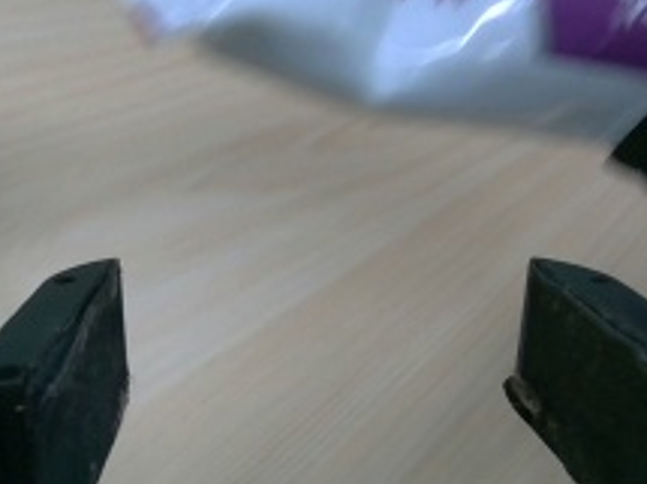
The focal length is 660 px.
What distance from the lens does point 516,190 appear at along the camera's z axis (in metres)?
0.405

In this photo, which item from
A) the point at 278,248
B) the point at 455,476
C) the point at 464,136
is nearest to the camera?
the point at 455,476

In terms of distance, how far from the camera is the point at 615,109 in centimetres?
15.0

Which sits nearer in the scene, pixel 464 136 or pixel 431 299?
pixel 431 299

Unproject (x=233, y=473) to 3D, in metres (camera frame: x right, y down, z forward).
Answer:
(-0.030, 0.077, 0.215)

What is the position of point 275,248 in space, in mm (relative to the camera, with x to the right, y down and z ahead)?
(-21, 3, 282)

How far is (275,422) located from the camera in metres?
0.234

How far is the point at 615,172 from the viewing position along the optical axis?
0.484 meters

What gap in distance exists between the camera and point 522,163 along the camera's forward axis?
427 mm

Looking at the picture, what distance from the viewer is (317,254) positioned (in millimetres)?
292

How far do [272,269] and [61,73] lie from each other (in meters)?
0.126

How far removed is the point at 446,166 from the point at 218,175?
150mm

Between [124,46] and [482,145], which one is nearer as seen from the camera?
[124,46]

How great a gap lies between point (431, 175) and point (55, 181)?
207mm

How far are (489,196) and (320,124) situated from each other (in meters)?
0.110

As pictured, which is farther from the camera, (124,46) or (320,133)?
(320,133)

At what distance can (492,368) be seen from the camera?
0.306 m

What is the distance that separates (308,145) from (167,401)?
0.162 metres

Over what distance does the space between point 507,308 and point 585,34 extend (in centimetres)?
22.2

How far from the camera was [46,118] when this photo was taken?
26.0cm

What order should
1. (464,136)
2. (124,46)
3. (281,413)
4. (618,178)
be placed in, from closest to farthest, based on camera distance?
(281,413), (124,46), (464,136), (618,178)

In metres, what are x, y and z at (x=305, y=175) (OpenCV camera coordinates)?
(-0.009, -0.032, 0.318)

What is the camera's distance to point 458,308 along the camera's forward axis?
31.9 centimetres
